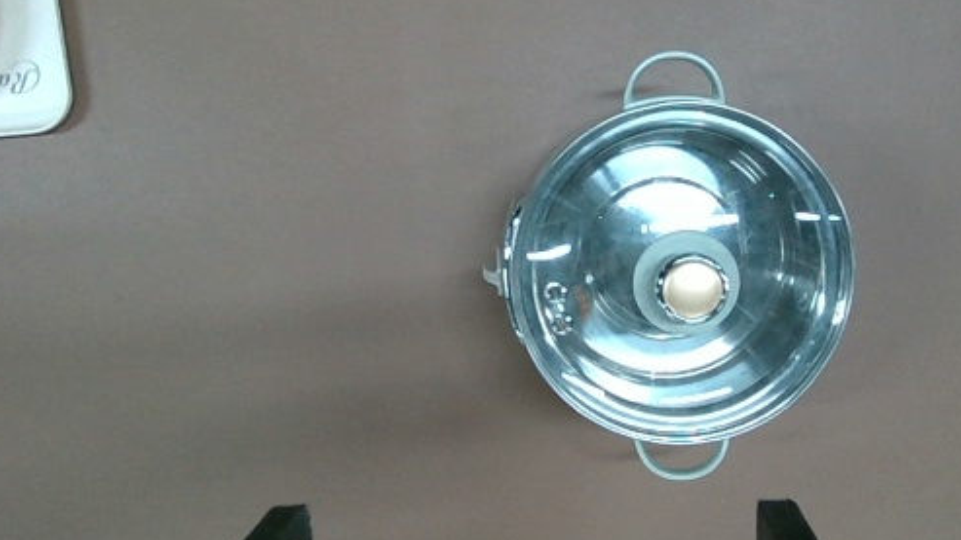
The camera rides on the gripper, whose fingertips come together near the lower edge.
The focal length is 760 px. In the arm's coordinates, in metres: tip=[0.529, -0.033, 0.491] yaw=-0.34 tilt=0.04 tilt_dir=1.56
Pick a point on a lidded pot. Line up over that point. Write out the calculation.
Lidded pot: at (679, 283)
Where the gripper would land: (574, 272)
Gap right in the picture ≈ 0.068 m
Gap up in the picture ≈ 0.008 m
Picture right, in the arm's axes = (cos(yaw), sin(yaw)) = (cos(-0.34), sin(-0.34)) = (0.943, -0.333)
Picture up, in the arm's axes = (-sin(yaw), cos(yaw)) = (0.333, 0.943)
Move = gap right * picture right + gap up * picture up = 0.068 * (0.943, -0.333) + 0.008 * (0.333, 0.943) = (0.067, -0.015) m
Goal = tip + move = (0.529, -0.033) + (0.067, -0.015) = (0.596, -0.048) m
Length of the move = sqrt(0.067^2 + (-0.015)^2) = 0.069 m
Lined up before moving (within 0.02 m)? 0.069 >= 0.02, so no
